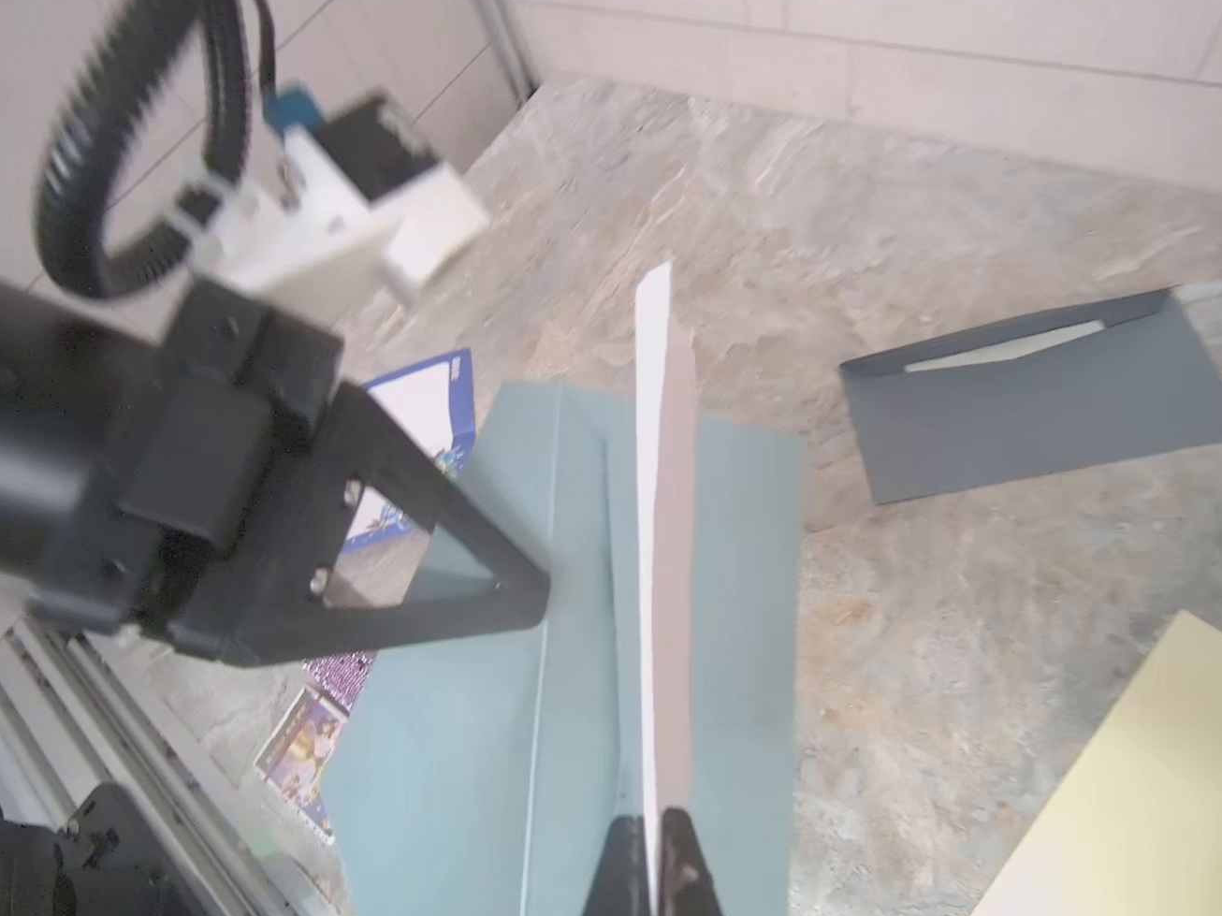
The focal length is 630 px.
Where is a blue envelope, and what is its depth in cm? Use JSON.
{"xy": [482, 776], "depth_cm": 18.1}
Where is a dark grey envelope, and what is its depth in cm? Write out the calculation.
Pixel: (1125, 393)
Edge pixels: (1030, 314), (1058, 472)
Apparent size = sqrt((1058 - 1030)^2 + (472 - 314)^2) = 160 px
Real size: about 11.3 cm
Distance from the camera = focal length * real size / apparent size = 630 * 11.3 / 160 = 44.5 cm
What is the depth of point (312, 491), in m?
0.154
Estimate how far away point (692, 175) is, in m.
0.609
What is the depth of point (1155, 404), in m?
0.404
